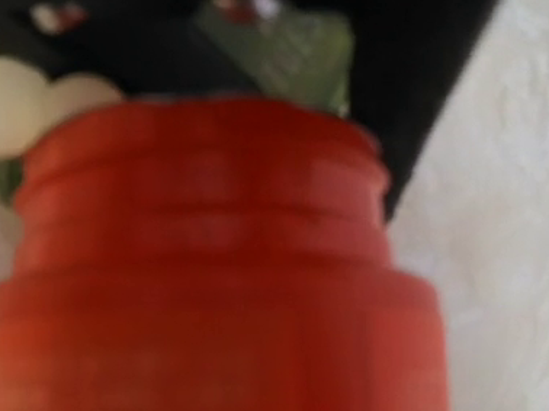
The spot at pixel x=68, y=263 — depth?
64 millimetres
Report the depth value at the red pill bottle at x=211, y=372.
56 millimetres
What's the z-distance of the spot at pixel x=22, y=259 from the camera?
70 millimetres
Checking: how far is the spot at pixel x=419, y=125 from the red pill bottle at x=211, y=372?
39 millimetres
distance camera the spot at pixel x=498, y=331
207 millimetres
